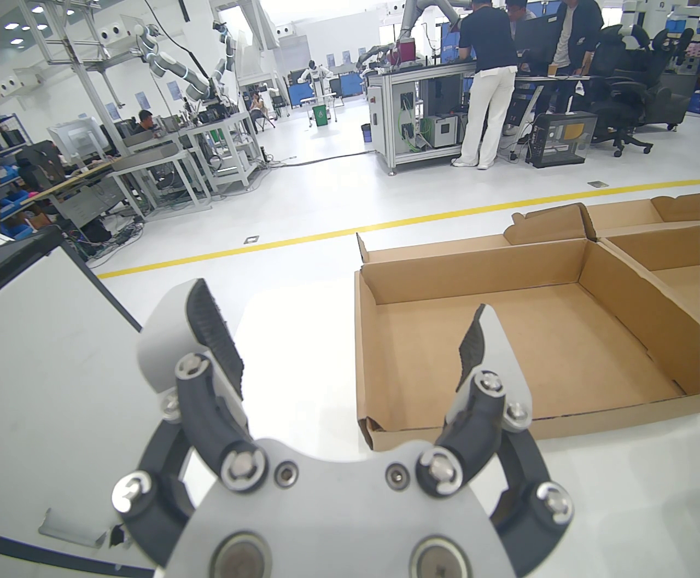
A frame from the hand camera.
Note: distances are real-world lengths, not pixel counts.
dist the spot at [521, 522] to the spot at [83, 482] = 59.3 centimetres
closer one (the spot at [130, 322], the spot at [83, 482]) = the spot at [83, 482]
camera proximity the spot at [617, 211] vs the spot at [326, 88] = the spot at [617, 211]
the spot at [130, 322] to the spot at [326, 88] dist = 686.9 centimetres
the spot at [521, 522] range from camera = 5.7 centimetres
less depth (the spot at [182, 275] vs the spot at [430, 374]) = the spot at [430, 374]
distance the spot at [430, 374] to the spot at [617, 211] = 59.5 centimetres
